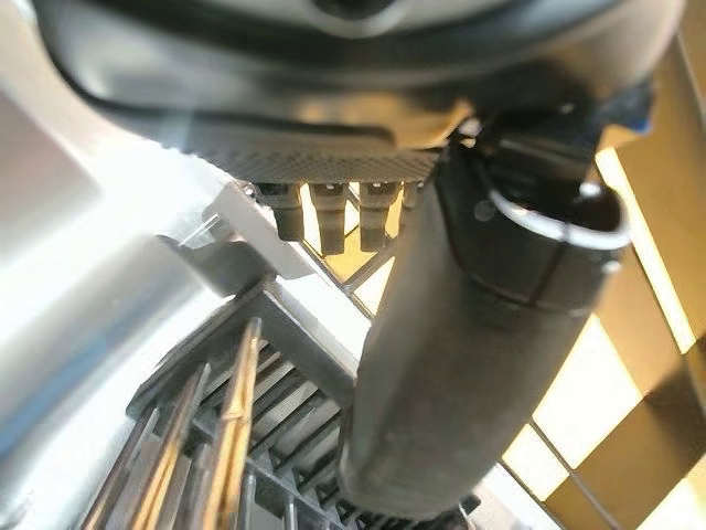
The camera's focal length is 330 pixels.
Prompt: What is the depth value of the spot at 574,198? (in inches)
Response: Close to 2 inches.

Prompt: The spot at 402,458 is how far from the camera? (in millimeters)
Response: 75 millimeters or so.

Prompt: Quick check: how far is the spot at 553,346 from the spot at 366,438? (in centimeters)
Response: My estimate is 5 centimeters.

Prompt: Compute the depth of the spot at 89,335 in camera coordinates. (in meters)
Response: Roughly 0.17 meters from the viewpoint.

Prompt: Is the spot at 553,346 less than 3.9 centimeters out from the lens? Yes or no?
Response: No.

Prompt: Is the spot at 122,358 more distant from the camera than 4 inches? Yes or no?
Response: Yes.

